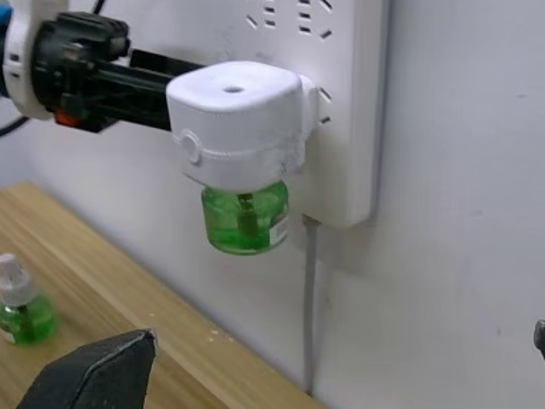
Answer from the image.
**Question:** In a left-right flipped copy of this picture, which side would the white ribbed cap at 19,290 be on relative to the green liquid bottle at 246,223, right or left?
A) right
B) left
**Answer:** A

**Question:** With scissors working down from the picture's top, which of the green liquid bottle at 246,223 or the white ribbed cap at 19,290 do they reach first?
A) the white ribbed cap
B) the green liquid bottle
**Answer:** B

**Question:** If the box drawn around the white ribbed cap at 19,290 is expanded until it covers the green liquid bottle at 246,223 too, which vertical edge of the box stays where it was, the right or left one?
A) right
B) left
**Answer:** B

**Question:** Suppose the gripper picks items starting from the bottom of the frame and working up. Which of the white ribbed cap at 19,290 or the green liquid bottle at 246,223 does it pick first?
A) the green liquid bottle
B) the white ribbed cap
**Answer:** B

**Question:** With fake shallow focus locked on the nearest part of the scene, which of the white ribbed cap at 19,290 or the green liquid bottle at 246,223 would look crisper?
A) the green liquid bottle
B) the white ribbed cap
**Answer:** A

